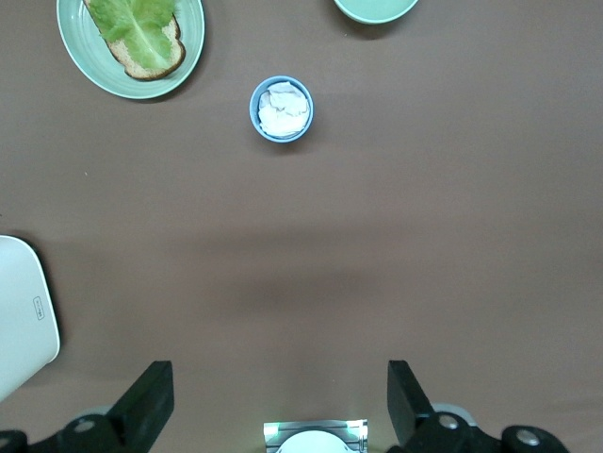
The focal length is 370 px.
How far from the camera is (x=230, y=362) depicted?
25.55 inches

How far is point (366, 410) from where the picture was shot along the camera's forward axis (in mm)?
674

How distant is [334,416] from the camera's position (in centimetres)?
67.7

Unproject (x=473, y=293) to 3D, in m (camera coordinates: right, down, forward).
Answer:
(0.288, 0.108, 0.620)

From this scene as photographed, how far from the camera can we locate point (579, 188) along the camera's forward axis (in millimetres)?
578

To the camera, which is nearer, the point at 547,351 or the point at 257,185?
the point at 257,185

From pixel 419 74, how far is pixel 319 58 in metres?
0.149

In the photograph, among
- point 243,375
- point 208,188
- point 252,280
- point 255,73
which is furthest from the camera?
point 243,375

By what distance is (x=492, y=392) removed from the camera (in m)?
0.666

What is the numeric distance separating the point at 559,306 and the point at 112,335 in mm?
779

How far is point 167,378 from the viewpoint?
145 mm

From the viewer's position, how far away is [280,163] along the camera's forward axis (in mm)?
567

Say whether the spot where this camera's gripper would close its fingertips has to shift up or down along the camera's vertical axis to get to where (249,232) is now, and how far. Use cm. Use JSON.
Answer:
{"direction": "up", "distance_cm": 5.9}

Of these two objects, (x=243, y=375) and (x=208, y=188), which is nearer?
(x=208, y=188)

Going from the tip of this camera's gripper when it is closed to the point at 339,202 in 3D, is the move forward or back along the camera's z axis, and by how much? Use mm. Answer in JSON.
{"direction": "forward", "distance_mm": 417}

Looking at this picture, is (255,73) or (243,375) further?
(243,375)

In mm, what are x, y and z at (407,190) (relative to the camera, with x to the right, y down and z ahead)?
(163, -64, 577)

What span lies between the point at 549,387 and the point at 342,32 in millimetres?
711

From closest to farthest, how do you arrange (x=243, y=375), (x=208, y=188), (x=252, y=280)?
(x=208, y=188)
(x=252, y=280)
(x=243, y=375)

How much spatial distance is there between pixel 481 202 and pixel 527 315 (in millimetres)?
224

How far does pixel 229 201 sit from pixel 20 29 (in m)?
0.379

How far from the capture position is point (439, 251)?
0.602 m

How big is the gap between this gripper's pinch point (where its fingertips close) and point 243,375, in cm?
53.8

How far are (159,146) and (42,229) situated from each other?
0.242 m

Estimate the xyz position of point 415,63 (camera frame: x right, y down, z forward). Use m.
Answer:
(0.164, -0.245, 0.533)

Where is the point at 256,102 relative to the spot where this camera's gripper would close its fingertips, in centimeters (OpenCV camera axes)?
(-5.2, -22.8, 30.7)

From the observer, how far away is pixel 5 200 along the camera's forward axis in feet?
1.895
